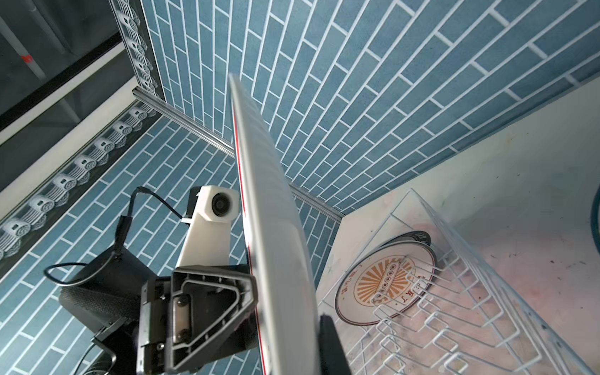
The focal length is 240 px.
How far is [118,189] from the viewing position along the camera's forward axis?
821mm

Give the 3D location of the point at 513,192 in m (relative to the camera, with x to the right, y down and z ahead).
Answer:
(0.332, 0.006, 0.364)

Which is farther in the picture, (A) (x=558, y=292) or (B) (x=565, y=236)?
(B) (x=565, y=236)

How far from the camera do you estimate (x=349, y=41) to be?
0.48 meters

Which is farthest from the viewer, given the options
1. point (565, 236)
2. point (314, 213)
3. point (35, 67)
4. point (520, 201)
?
point (35, 67)

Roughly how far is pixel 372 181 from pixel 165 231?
28.13 inches

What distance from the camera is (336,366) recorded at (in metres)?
0.07

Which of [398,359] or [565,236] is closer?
[565,236]

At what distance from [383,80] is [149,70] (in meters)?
0.78

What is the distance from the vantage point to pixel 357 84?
0.55 m

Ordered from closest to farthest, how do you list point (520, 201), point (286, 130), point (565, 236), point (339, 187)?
1. point (565, 236)
2. point (520, 201)
3. point (286, 130)
4. point (339, 187)

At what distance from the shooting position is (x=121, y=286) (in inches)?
9.02

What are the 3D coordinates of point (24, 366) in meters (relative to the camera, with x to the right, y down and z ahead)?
(-0.697, 0.421, 0.619)

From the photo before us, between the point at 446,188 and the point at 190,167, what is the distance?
84.8cm

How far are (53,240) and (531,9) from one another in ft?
3.88

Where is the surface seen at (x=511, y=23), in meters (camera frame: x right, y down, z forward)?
(0.320, -0.233, 0.358)

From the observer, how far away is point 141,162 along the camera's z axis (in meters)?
0.88

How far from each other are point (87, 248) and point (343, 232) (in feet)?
2.72

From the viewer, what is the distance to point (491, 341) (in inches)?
11.37

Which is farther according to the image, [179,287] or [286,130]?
[286,130]

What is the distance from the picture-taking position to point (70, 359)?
64.9cm

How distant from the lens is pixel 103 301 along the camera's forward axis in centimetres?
22.3

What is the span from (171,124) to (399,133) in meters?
0.84
